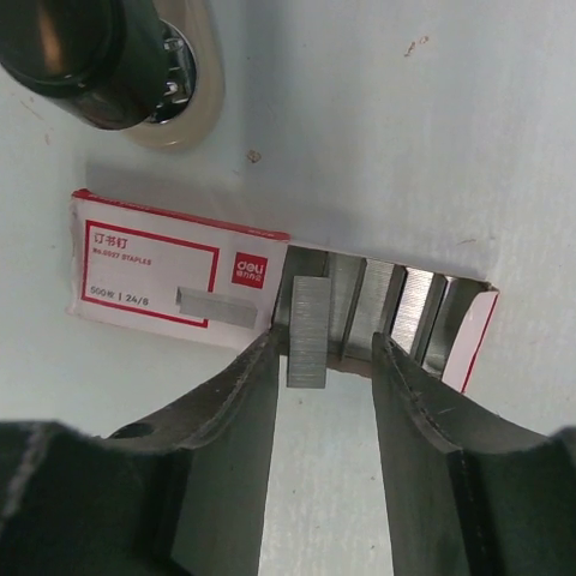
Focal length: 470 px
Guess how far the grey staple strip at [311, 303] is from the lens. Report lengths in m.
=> 0.150 meters, roughly.
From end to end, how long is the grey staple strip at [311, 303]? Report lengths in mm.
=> It comes to about 37 millimeters.
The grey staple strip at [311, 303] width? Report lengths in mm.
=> The grey staple strip at [311, 303]: about 12 millimeters.
